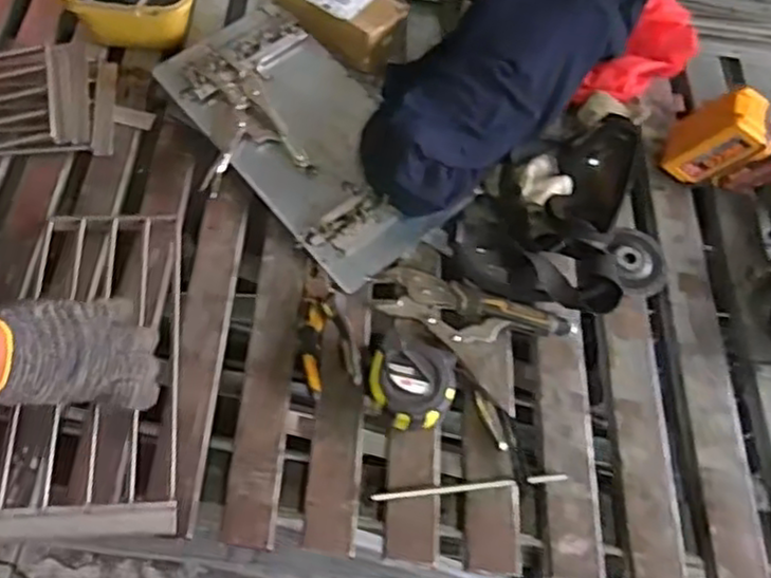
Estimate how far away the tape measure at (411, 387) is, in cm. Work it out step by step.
Endpoints: (397, 332), (397, 430)
Physical span ≈ 9.9 cm
Span in pixels = 430 − 332 = 98 px
Focal length ≈ 730 px
Distance = focal length × physical span / span in pixels = 730 × 9.9 / 98 = 73.7 cm
